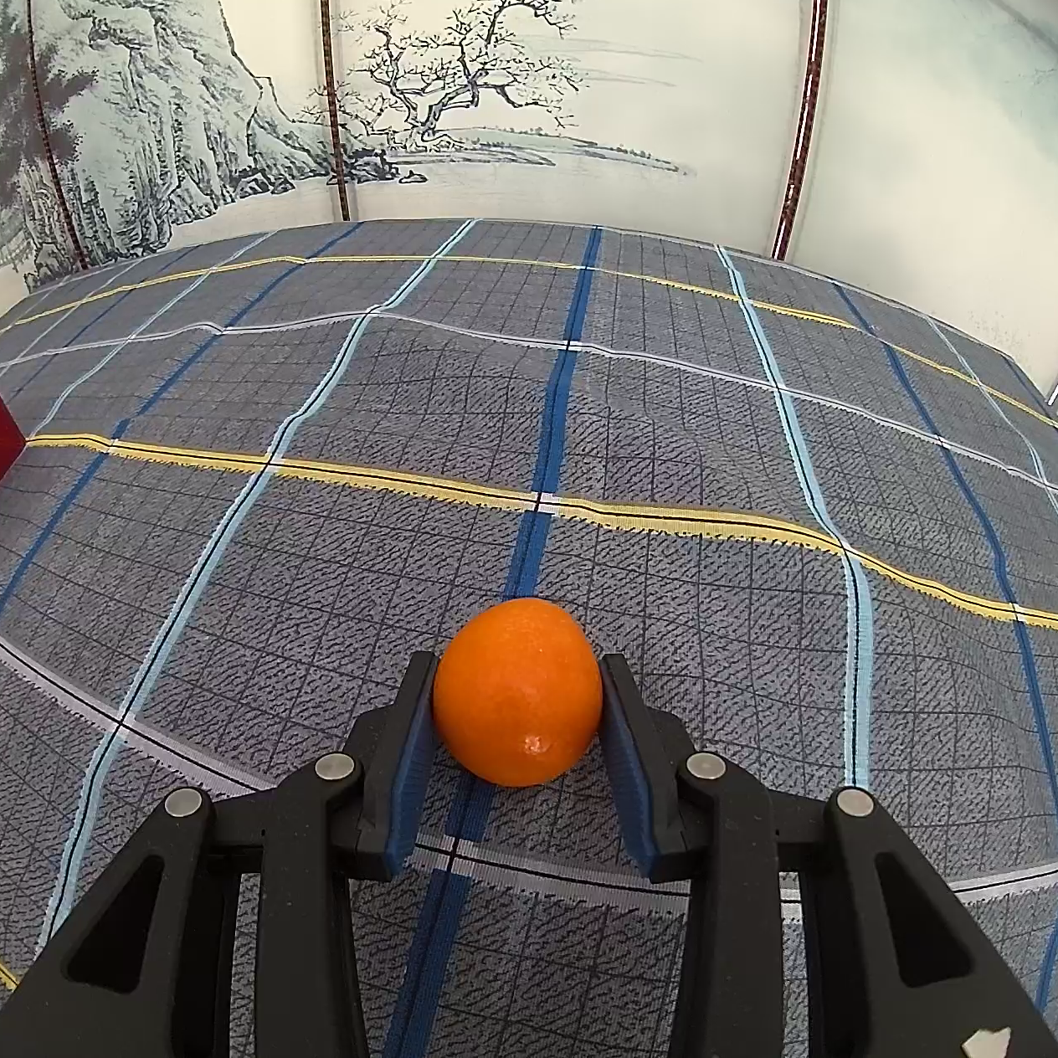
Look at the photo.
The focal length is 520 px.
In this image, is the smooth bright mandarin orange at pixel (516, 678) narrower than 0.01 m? nope
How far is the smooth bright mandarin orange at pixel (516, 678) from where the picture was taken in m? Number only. 0.095
